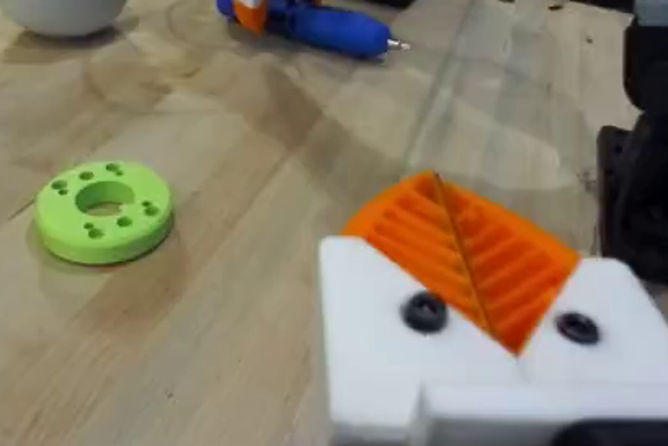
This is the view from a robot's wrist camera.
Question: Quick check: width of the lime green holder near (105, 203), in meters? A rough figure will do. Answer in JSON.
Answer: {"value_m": 0.08}

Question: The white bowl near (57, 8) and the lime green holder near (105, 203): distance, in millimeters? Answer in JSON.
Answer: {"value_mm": 252}

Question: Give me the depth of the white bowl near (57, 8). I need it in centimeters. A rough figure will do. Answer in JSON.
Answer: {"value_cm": 57}

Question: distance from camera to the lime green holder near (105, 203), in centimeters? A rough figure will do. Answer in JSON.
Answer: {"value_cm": 42}

